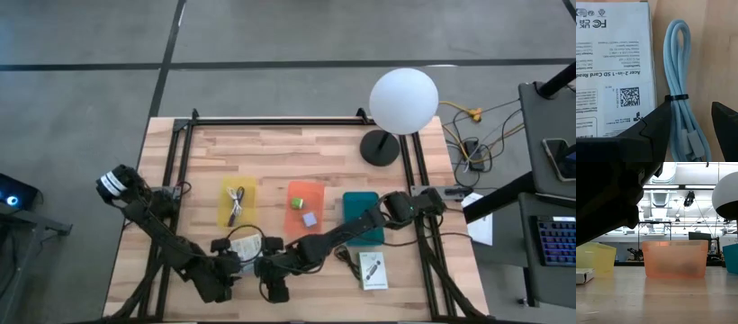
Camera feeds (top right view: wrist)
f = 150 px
Does the white printed card-reader box @ x=592, y=67 appear on the right-hand side relative to the gripper? (yes/no)
Answer:
no
What's the distance from my viewpoint to the white printed card-reader box @ x=592, y=67?
Answer:
10.0cm
Looking through the wrist camera, do I go up or down to face the white printed card-reader box @ x=592, y=67 head-on?
Answer:
up
